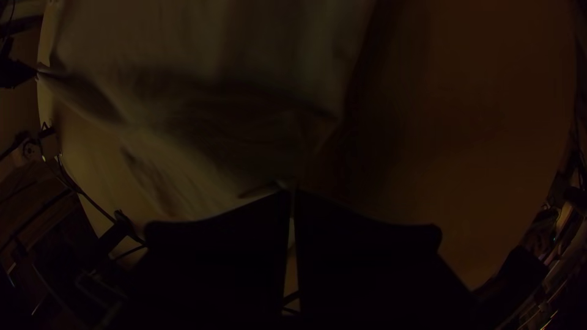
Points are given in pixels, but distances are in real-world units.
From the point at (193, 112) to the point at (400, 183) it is 154 mm.
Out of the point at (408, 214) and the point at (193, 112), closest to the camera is the point at (193, 112).
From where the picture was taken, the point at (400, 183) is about 140 mm away.
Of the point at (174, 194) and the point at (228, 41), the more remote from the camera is the point at (174, 194).
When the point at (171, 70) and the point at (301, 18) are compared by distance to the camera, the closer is the point at (301, 18).
